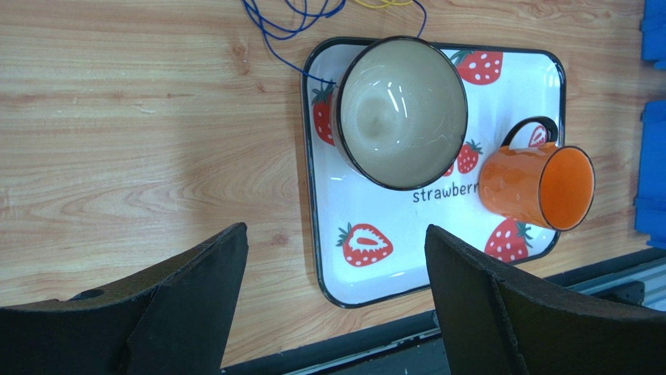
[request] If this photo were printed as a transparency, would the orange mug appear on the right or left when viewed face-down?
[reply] left
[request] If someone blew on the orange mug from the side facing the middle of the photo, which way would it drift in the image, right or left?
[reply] right
